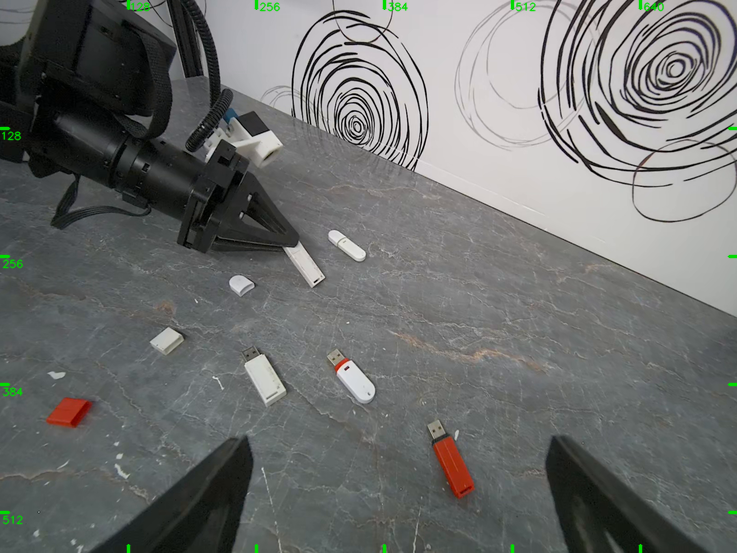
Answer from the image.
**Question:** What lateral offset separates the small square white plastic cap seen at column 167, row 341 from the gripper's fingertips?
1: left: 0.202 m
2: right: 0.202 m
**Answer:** 1

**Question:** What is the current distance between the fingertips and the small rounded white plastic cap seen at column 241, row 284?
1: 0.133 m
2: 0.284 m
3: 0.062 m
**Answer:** 2

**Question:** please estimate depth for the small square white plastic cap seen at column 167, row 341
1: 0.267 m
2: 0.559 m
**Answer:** 1

